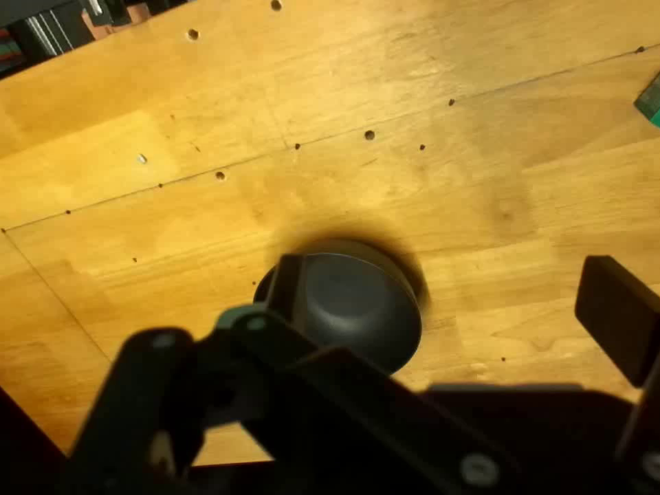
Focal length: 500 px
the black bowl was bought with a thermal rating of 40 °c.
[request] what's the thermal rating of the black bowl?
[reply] the black bowl is rated for 40 °c.
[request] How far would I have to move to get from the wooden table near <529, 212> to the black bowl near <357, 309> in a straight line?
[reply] Around 214 mm.
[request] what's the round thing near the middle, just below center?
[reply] a black bowl
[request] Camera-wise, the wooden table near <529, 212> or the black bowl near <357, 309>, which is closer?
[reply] The wooden table.
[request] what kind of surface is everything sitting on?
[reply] it's a light-coloured wooden tabletop.
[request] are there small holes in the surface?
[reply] yes, there are several small holes scattered across it.
